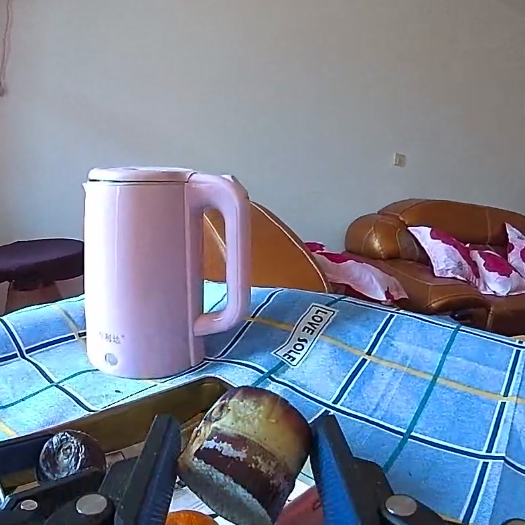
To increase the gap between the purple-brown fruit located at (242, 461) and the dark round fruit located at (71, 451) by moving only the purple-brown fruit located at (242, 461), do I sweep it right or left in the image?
right
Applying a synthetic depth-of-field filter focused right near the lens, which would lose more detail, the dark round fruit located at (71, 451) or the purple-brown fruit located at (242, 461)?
the dark round fruit
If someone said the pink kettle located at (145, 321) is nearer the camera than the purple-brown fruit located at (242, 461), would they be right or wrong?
wrong
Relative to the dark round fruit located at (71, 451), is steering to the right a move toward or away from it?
away from
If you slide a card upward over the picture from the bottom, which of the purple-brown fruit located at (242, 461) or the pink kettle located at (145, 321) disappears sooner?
the purple-brown fruit
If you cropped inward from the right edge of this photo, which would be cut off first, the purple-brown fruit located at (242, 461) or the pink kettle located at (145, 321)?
the purple-brown fruit
